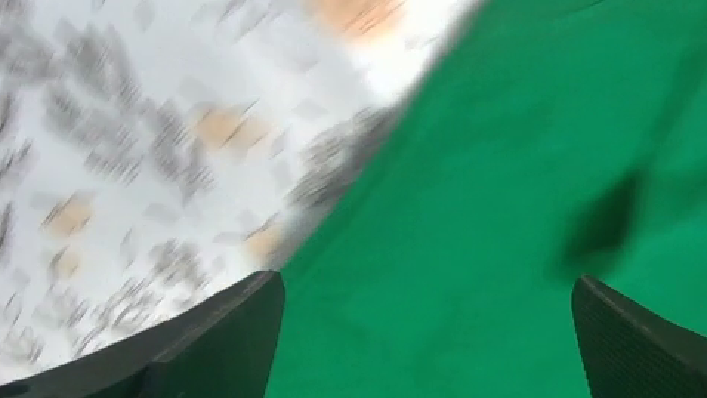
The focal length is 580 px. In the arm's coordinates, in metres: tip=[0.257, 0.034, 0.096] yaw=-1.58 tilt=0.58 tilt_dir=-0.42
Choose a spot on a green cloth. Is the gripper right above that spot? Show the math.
Green cloth: pixel (670, 108)
Where the gripper would land: (370, 194)
Gap right in the picture ≈ 0.126 m
Gap up in the picture ≈ 0.029 m
Picture right, in the arm's axes = (cos(yaw), sin(yaw)) = (cos(-1.58), sin(-1.58)) = (-0.009, -1.000)
Picture up, in the arm's axes = (-sin(yaw), cos(yaw)) = (1.000, -0.009)
Move = gap right · picture right + gap up · picture up = 0.126 · (-0.009, -1.000) + 0.029 · (1.000, -0.009) = (0.028, -0.126) m
New position = tip + move = (0.257, 0.034) + (0.028, -0.126) = (0.285, -0.092) m
Distance to move = √(0.028² + (-0.126)²) = 0.129 m
Lined up (within 0.02 m)? 0.129 ≥ 0.02, so no
